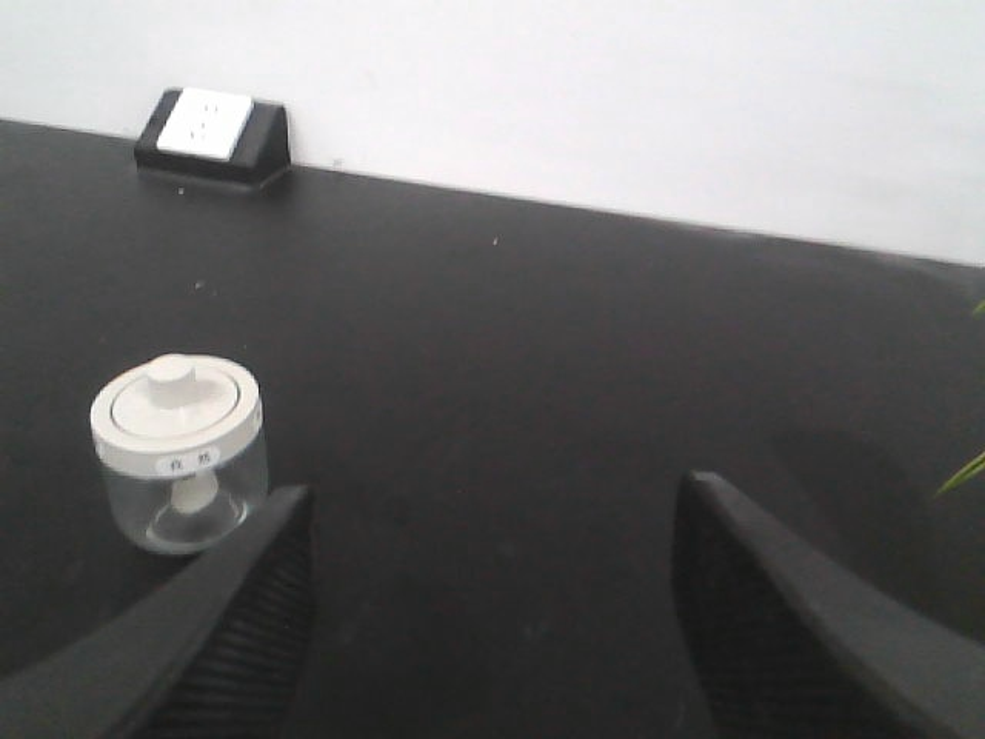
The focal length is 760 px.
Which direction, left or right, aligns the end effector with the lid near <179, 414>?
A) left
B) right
A)
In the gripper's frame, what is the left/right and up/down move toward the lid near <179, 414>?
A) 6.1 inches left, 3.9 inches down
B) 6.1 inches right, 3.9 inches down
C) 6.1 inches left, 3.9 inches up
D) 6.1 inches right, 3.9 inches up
A)
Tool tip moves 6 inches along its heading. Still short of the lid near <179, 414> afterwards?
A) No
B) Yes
B)
